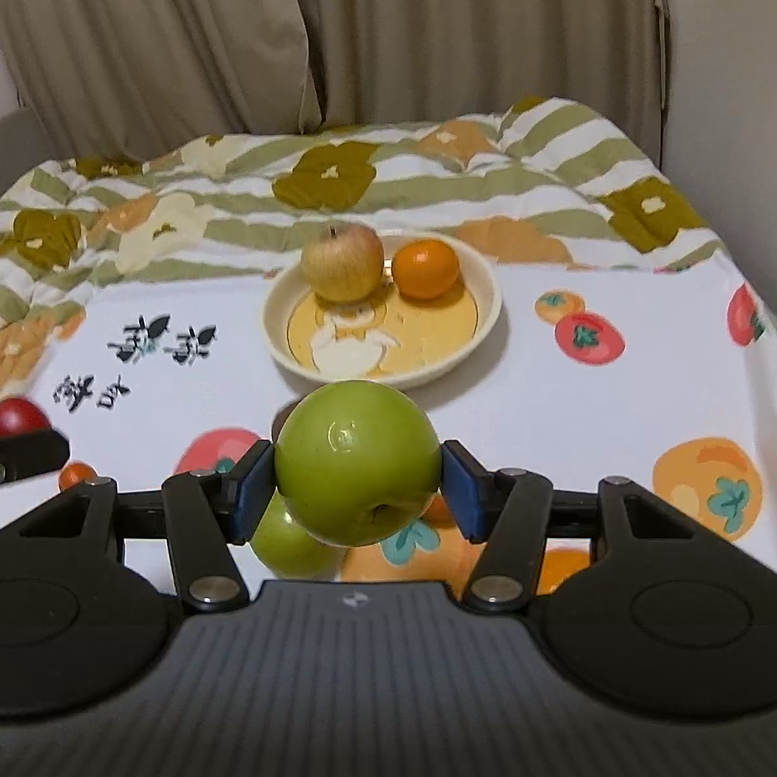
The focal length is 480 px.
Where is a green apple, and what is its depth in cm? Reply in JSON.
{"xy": [358, 458], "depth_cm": 11.8}
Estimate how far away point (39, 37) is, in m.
1.178
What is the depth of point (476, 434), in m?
0.312
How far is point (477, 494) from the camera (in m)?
0.100
